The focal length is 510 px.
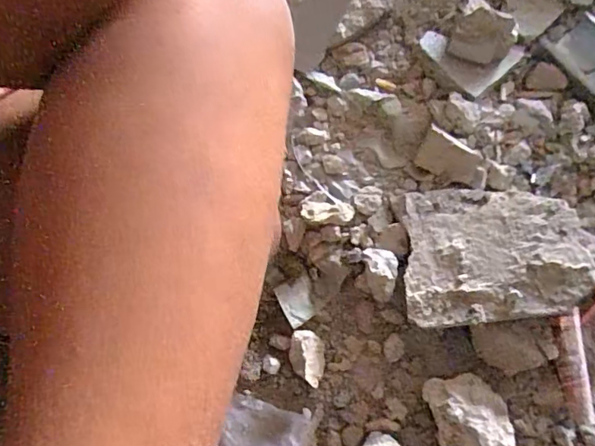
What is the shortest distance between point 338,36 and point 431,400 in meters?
0.443

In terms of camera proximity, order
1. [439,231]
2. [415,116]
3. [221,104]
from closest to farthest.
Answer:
[221,104]
[439,231]
[415,116]

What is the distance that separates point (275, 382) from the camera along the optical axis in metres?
0.577

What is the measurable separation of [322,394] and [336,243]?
6.69 inches

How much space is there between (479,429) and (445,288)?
143mm

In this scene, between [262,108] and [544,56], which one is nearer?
[262,108]

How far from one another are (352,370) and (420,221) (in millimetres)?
184

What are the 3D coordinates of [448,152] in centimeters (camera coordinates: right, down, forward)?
(17.6, -8.2, 59.9)

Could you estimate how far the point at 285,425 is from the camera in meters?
0.558

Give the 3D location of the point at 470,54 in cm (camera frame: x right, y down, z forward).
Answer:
(20.8, -20.2, 61.9)

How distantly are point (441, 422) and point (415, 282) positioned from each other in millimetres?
145

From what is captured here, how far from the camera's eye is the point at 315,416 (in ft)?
1.869

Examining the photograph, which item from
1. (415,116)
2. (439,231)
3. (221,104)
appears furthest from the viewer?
(415,116)

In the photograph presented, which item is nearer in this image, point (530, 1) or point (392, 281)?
point (392, 281)

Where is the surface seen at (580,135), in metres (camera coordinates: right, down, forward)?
(0.331, -0.102, 0.603)

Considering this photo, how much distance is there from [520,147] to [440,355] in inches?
10.36

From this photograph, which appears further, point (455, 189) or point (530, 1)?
point (530, 1)

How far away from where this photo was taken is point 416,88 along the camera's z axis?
2.084ft

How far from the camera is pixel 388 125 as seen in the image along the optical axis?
2.060 feet

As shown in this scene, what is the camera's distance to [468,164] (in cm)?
59.0

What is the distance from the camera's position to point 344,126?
0.632m

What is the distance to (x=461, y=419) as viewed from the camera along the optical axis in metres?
0.523

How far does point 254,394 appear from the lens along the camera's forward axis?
1.886 feet
